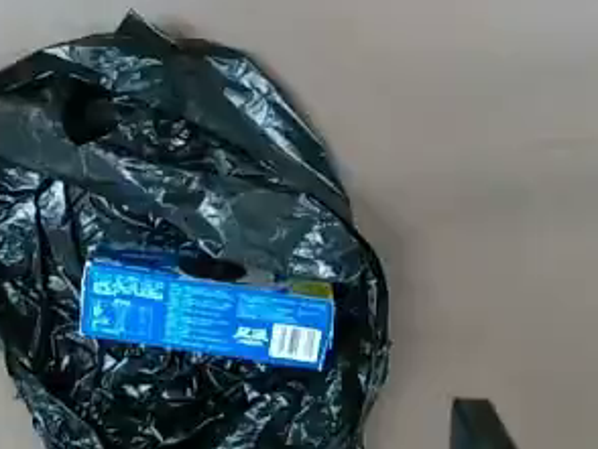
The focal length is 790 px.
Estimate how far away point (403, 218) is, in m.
0.604
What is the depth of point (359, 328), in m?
0.569
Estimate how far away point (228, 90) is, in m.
0.532
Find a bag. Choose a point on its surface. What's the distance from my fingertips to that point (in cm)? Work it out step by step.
Where the fingertips would meet: pixel (222, 411), depth ≈ 15.6 cm
Bag: pixel (159, 206), depth ≈ 50.9 cm
Forward = object depth − fingertip depth = 50.9 − 15.6 = 35.3 cm
Right of the fingertips ≈ -5.9 cm
Down from the fingertips ≈ -1.8 cm
Distance = √(forward² + right² + down²) = √(35.3² + (-5.9)² + (-1.8)²) = 35.8 cm
